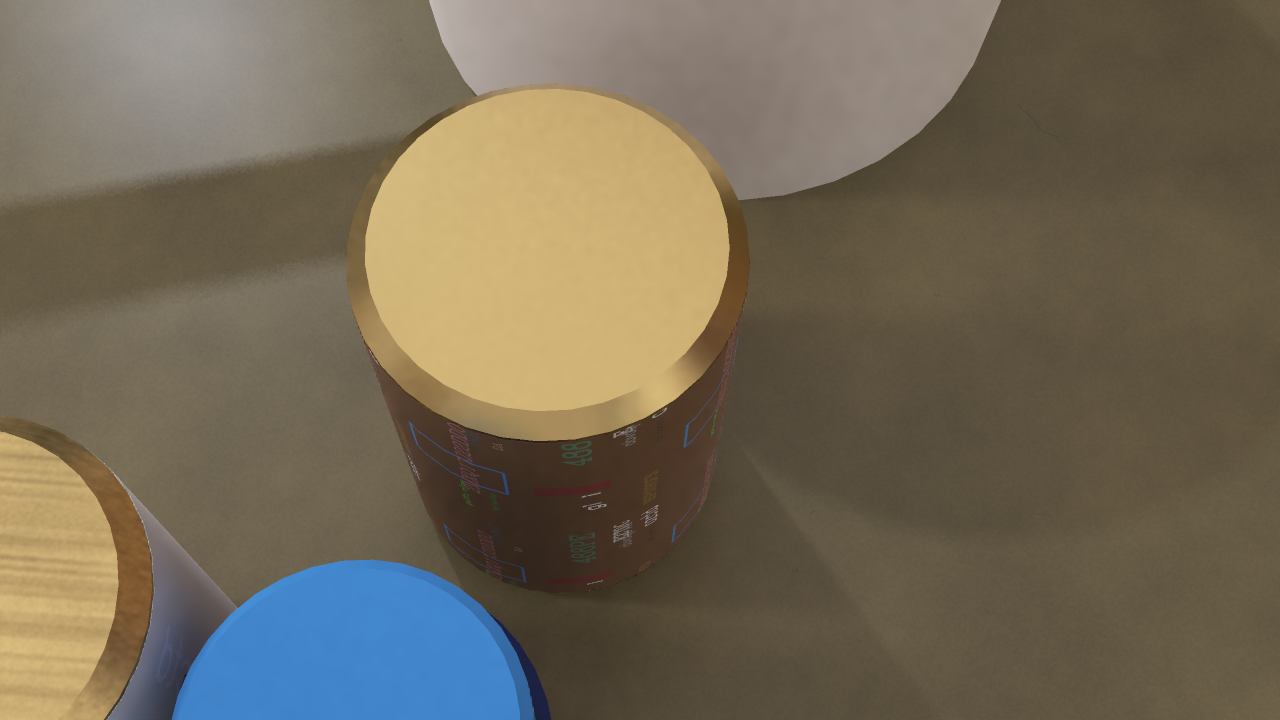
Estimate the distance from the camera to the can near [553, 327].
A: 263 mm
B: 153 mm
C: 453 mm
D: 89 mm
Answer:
A: 263 mm
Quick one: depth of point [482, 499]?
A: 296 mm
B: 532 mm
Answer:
A: 296 mm
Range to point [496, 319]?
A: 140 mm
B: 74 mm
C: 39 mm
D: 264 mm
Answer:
D: 264 mm
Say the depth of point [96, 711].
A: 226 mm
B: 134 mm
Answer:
A: 226 mm
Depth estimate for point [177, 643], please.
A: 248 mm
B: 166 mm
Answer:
A: 248 mm
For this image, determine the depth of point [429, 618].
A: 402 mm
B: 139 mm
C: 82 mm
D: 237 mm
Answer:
D: 237 mm
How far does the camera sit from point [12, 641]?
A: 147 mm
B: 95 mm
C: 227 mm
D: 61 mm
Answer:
C: 227 mm
